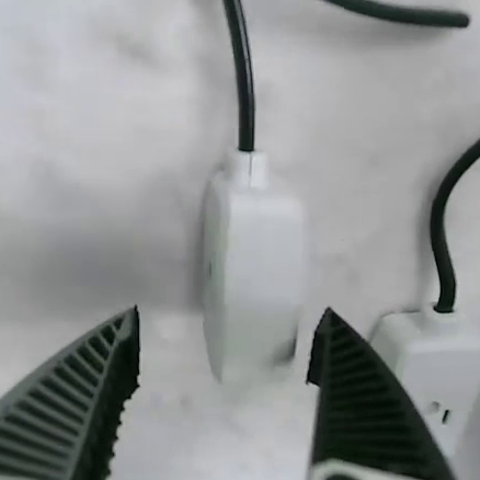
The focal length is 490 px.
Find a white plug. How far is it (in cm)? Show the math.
Pixel: (254, 260)
Endpoints: (254, 152), (254, 376)
Span in pixels = 376 - 152 = 224 px
Real span ≈ 5.5 cm
Depth = focal length × real span / span in pixels = 490 × 5.5 / 224 = 12.0 cm
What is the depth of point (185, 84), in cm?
11.7
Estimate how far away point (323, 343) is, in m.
0.113
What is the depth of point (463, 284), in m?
0.155
